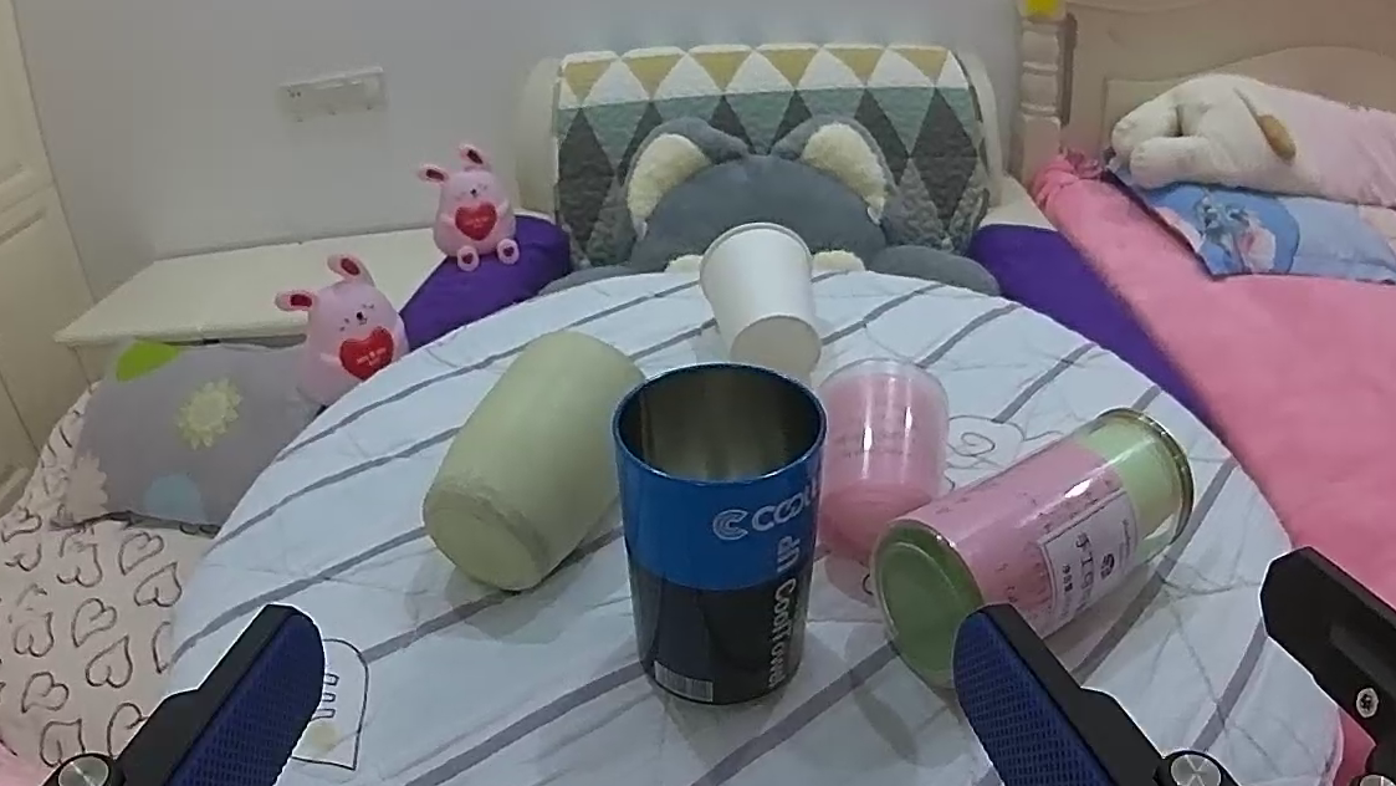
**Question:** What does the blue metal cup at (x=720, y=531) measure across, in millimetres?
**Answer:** 58

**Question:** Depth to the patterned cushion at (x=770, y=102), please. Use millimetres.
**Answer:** 1055

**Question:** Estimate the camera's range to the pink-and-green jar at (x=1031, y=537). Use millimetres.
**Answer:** 228

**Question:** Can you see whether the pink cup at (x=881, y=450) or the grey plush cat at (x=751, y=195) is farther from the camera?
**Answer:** grey plush cat

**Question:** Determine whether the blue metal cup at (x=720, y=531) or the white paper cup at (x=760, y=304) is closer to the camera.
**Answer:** blue metal cup

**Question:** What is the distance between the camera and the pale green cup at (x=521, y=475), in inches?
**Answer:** 11.7

